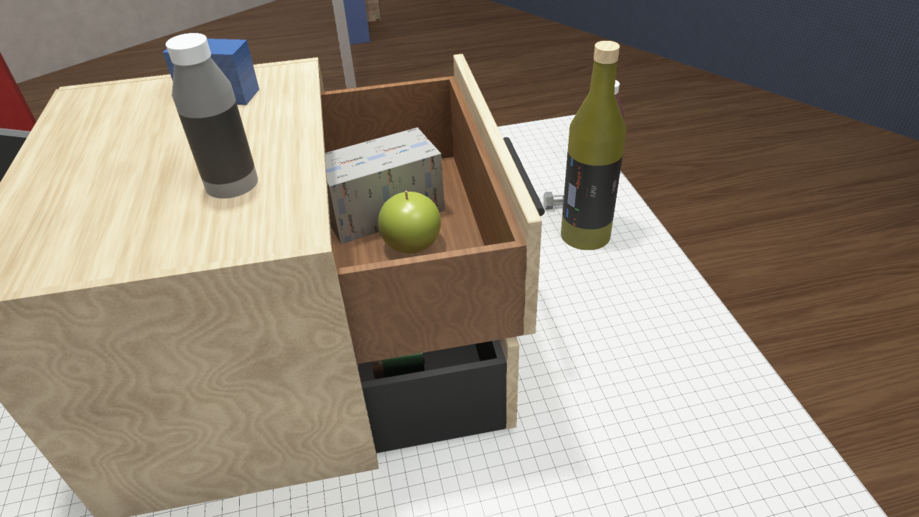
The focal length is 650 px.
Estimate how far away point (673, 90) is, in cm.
319.0
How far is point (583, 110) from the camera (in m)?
0.862
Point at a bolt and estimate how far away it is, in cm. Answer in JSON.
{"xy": [551, 200], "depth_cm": 104.5}
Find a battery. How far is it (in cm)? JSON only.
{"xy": [398, 365], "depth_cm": 77.9}
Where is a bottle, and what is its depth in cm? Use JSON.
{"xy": [210, 118], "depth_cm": 52.3}
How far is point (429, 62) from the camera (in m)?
3.531
